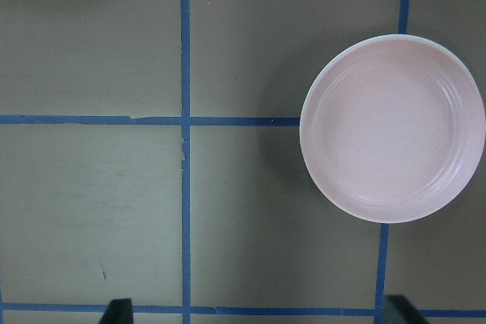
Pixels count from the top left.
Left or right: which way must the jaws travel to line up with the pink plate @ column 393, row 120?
right
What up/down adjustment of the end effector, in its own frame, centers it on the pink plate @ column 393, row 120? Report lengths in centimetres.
6.9 centimetres up
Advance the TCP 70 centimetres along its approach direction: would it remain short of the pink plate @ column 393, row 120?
no
